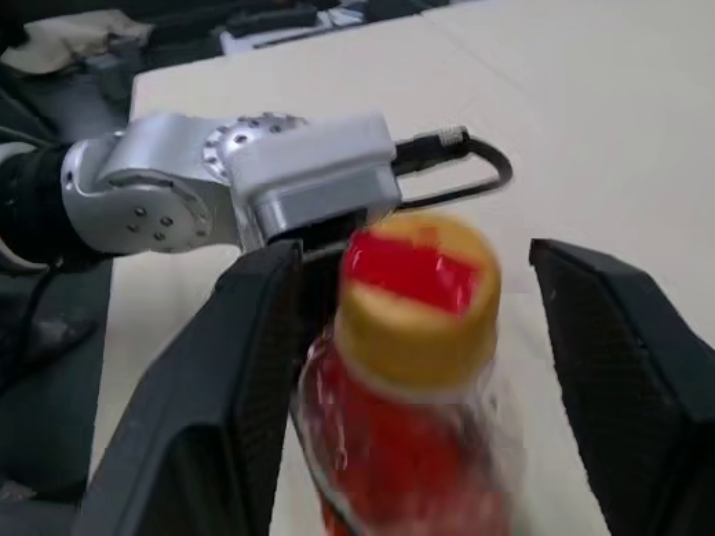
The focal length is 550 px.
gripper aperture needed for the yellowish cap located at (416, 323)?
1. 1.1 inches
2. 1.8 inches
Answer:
1
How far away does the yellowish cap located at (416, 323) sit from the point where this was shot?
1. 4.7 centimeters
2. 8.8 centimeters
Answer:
2
